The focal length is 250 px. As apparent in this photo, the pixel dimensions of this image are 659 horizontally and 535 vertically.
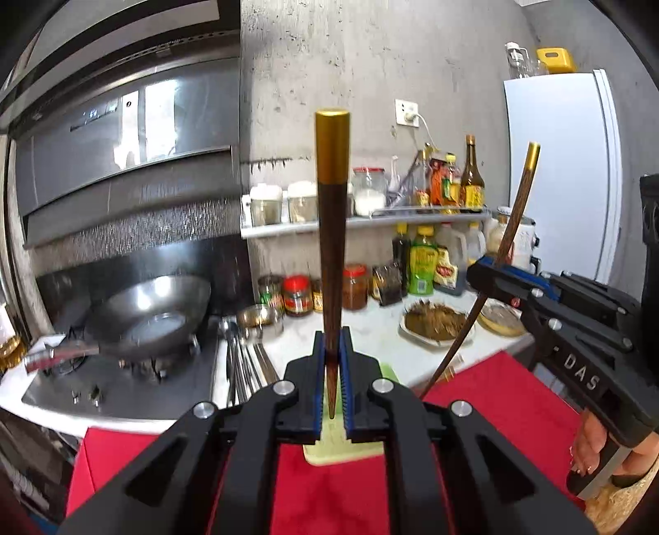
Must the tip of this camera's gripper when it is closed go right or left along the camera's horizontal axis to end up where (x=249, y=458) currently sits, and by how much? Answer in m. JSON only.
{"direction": "left", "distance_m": 0.019}

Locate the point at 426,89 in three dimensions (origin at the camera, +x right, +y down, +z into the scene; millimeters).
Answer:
(340, -655, 655)

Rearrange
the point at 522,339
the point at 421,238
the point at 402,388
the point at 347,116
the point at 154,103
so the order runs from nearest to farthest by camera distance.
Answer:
the point at 347,116 → the point at 402,388 → the point at 154,103 → the point at 522,339 → the point at 421,238

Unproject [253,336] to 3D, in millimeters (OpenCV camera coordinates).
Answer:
(-194, 152, 627)

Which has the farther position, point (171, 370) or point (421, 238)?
point (421, 238)

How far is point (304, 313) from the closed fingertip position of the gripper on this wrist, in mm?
628

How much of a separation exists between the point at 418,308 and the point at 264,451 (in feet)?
2.261

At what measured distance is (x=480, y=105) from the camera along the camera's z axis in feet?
2.358

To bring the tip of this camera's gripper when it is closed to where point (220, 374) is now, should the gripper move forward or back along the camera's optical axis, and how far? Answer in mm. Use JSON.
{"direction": "forward", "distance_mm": 385}

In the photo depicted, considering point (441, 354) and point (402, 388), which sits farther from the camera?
point (441, 354)

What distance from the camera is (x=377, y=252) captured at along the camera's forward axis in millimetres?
826

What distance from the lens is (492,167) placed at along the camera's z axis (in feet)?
2.733

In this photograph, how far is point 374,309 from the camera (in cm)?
78.1

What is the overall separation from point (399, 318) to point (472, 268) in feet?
2.029

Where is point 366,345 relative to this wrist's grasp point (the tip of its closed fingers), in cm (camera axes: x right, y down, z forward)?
(9.4, 13.6, 48.6)

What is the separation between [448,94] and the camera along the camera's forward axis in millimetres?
677

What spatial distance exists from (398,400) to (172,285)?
2.379 ft

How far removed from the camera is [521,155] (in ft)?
2.489

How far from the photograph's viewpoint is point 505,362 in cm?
48.1

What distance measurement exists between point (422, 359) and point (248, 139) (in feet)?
2.366

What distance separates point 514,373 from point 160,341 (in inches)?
29.74

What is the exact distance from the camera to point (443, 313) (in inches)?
26.08

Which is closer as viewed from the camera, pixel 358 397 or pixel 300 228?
pixel 358 397

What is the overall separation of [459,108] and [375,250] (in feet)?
2.154

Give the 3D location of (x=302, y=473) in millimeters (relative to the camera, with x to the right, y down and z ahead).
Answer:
(-41, 300, 302)

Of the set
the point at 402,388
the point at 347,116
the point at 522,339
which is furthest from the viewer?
the point at 522,339

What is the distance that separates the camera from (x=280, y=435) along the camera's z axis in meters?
0.065
